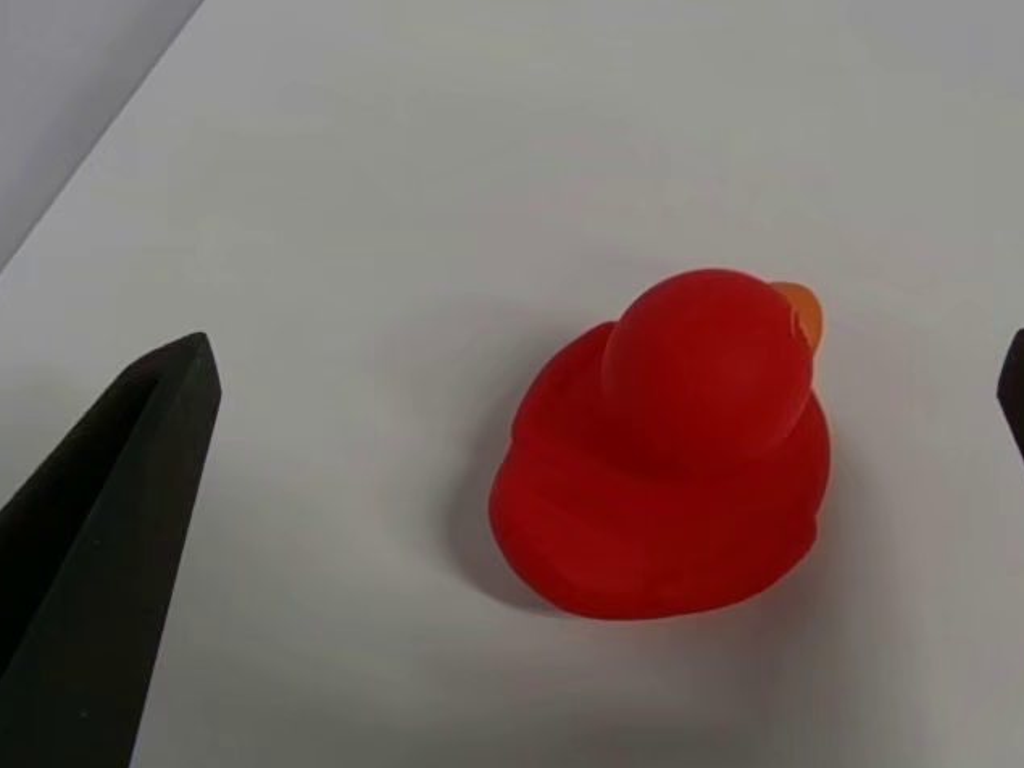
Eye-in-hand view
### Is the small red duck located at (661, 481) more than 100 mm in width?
No

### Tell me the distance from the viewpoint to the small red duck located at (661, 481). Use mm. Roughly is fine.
The small red duck located at (661, 481) sits about 141 mm away.

